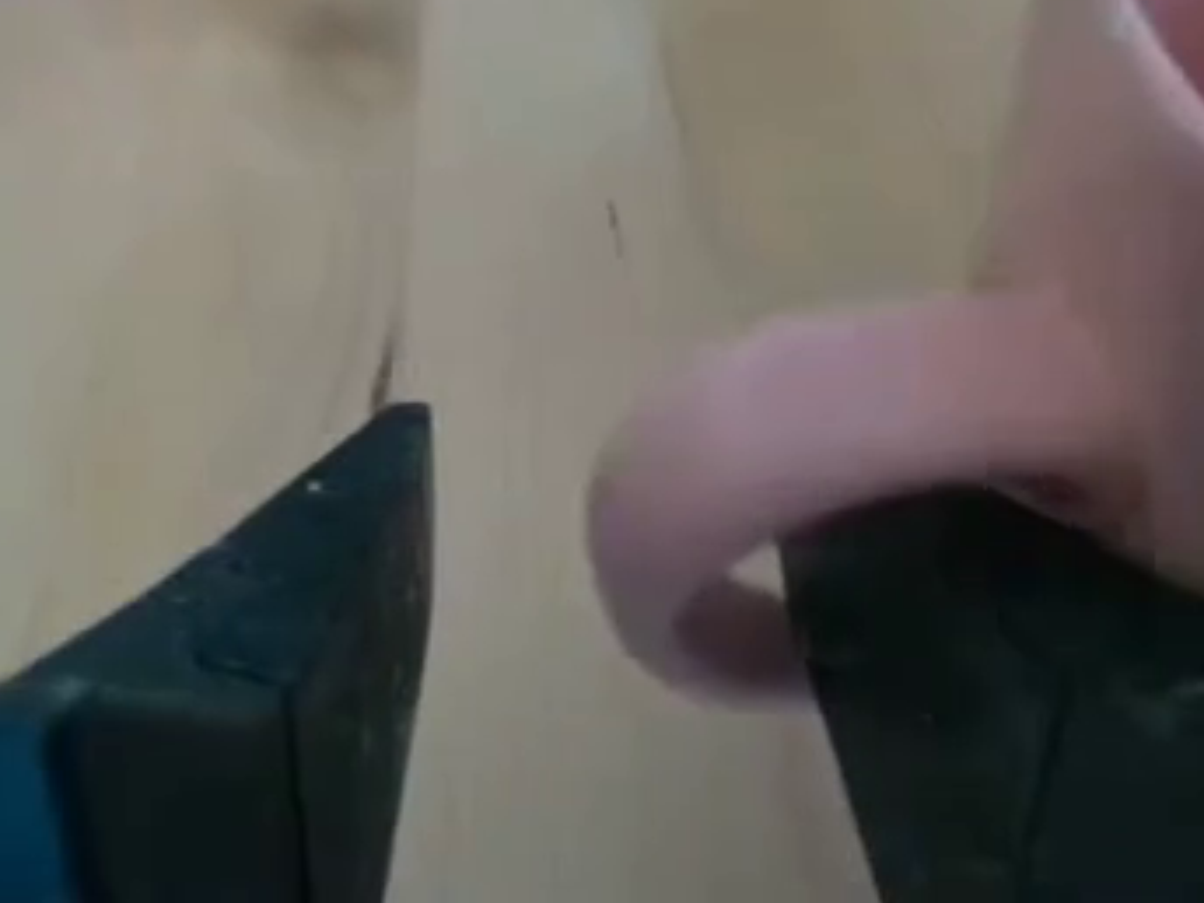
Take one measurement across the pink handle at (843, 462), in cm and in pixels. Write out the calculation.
True span: about 3.9 cm
Endpoints: (613, 618), (1063, 315)
Span in the image = sqrt((1063 - 613)^2 + (618 - 315)^2) = 543 px
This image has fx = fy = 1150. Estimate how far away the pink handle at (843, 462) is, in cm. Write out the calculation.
Distance from the camera = focal length * true span / span in the image = 1150 * 3.9 / 543 = 8.3 cm
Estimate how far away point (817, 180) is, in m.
0.198
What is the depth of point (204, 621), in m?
0.066
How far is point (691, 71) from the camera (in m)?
0.219
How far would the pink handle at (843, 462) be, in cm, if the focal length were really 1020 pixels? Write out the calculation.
Distance from the camera = focal length * true span / span in the image = 1020 * 3.9 / 543 = 7.3 cm
